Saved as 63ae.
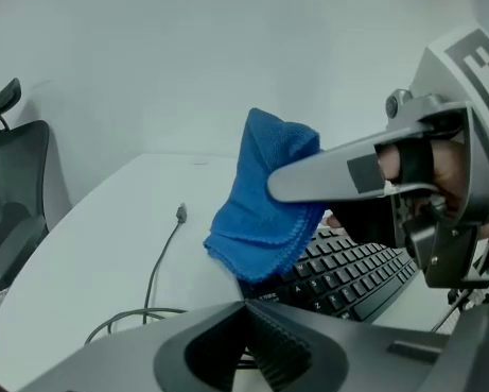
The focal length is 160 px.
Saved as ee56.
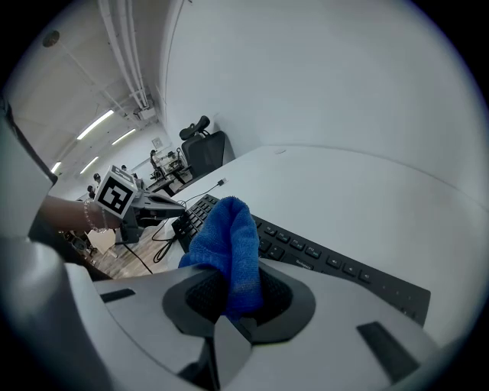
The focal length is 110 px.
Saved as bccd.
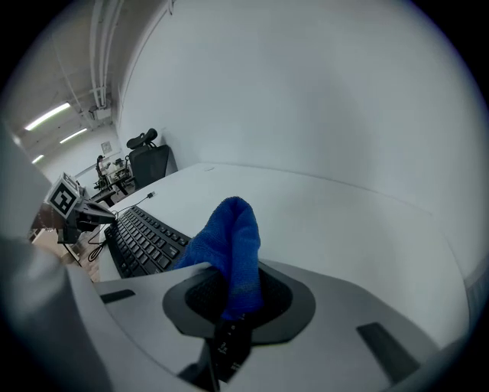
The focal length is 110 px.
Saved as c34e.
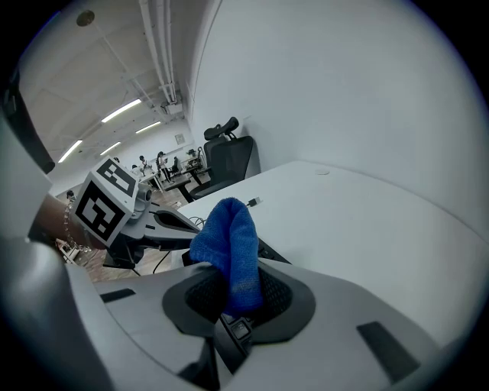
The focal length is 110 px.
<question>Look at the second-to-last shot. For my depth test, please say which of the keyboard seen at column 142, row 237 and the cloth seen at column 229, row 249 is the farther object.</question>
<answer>keyboard</answer>
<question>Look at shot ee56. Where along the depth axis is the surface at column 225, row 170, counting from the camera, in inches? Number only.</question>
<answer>20.1</answer>
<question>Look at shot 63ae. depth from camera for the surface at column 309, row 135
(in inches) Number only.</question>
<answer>3.7</answer>
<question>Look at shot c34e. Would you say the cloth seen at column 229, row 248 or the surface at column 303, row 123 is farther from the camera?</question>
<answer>surface at column 303, row 123</answer>
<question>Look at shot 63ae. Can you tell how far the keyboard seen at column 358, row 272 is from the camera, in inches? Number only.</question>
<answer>5.5</answer>
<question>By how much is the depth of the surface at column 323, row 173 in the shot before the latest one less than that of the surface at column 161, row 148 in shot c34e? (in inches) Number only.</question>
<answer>146.4</answer>
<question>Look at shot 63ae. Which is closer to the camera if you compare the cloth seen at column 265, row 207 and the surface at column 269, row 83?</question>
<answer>cloth seen at column 265, row 207</answer>
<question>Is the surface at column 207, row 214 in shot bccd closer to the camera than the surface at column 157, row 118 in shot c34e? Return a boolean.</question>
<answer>True</answer>
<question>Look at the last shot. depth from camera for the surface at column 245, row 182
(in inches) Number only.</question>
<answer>18.4</answer>
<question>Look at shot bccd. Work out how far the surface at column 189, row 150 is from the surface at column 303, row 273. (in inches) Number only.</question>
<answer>34.1</answer>
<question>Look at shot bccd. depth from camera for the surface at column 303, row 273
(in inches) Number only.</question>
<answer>2.6</answer>
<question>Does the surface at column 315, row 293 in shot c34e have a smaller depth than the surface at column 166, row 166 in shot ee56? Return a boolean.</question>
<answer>True</answer>
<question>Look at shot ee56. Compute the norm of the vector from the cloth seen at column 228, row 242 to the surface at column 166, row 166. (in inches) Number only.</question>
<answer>208.6</answer>
